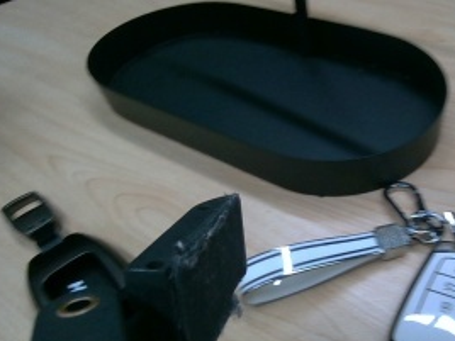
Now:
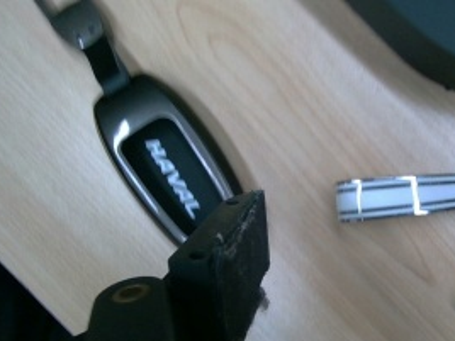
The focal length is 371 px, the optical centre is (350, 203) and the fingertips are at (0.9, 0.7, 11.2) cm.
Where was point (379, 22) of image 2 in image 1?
[257, 166]
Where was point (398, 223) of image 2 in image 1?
[303, 298]
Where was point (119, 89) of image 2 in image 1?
[54, 246]
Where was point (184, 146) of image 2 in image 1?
[104, 280]
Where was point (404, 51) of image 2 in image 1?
[280, 179]
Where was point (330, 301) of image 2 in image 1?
out of view
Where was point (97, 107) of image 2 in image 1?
[32, 262]
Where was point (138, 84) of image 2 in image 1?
[71, 239]
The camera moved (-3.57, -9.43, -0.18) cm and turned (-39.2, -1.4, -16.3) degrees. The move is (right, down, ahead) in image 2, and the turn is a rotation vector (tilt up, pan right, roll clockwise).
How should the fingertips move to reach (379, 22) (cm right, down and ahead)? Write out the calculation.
Match in image 1: (257, 166)
Lens distortion: small
With the camera's turn undone = (257, 166) rotated by (39.2, 1.4, 16.3) degrees = (296, -202)
Parallax in y = -202 − 22 = -224 px
Pixels from centre = -202 − 203 = -405 px
Depth = (focal length × move down − pixels from centre × move ahead) / parallax = (371 × (-9.43) − (-405) × (-0.18)) / (-224) = (-3498.53 − 72.9) / (-224) = -3571.43 / (-224) = 15.9 cm
Right of the camera = (x − centre x) × depth / focal length = (379 − 350) × 15.9 / 371 = 1.2 cm
Down from the camera = (y − centre y) × depth / focal length = (22 − 203) × 15.9 / 371 = -7.8 cm
From the fingertips = (right, down, depth) − fingertips = (1.2, -7.8, 15.9) − (0.9, 0.7, 11.2) = (0.3, -8.5, 4.7) cm
If I closed now, would that point be between the fingertips? no
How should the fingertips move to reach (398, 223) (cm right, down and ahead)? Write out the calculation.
Match in image 1: (303, 298)
Lens distortion: small
With the camera's turn undone = (303, 298) rotated by (39.2, 1.4, 16.3) degrees = (322, 17)
Parallax in y = 17 − 223 = -206 px
Pixels from centre = 17 − 203 = -186 px
Depth = (focal length × move down − pixels from centre × move ahead) / parallax = (371 × (-9.43) − (-186) × (-0.18)) / (-206) = (-3498.53 − 33.48) / (-206) = -3532.01 / (-206) = 17.1 cm
Right of the camera = (x − centre x) × depth / focal length = (398 − 350) × 17.1 / 371 = 2.2 cm
Down from the camera = (y − centre y) × depth / focal length = (223 − 203) × 17.1 / 371 = 0.9 cm
From the fingertips = (right, down, depth) − fingertips = (2.2, 0.9, 17.1) − (0.9, 0.7, 11.2) = (1.3, 0.2, 5.9) cm
If I closed now, would that point be between the fingertips? no
